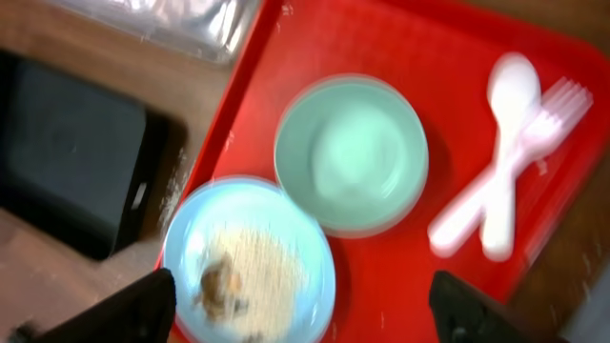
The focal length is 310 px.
what sideways move puts the gripper in line with the red tray at pixel 429,46? (Unit: mm) No need to be exact. Right: 109mm
How far back from the lens is the red tray at pixel 429,46? (Unit: mm) No need to be exact. Approximately 268mm
Determine the axial distance between the fingertips and the light blue bowl at pixel 240,200. (Unit: mm) No need to be exact. Approximately 203mm
Straight-line distance, gripper fingertips to the mint green bowl at pixel 353,147? (Unit: mm) No need to be exact. Approximately 205mm
Which way, and how far, should the hand shift sideways to be centered on the light blue bowl at pixel 240,200? (Unit: mm) No need to be exact. Left: 64mm
Teleop check: in the wrist view, should I jog up or down to line up with the red tray at pixel 429,46, and how far? (Unit: mm) No need to be exact. Up: 59mm
